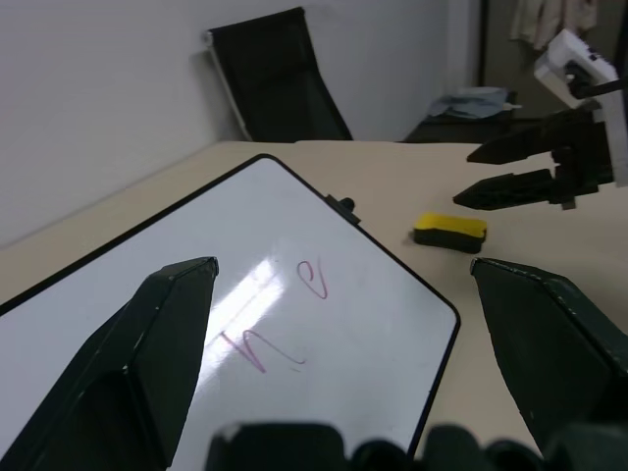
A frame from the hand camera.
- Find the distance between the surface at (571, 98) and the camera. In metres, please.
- 0.248 metres
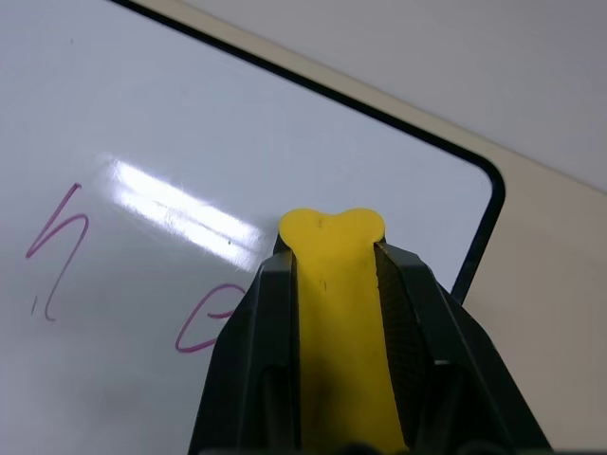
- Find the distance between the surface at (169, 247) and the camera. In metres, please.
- 0.137 metres
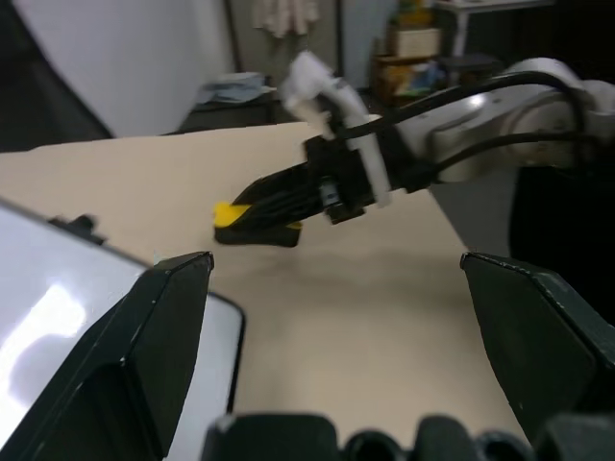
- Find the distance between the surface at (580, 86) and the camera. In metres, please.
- 0.230 metres
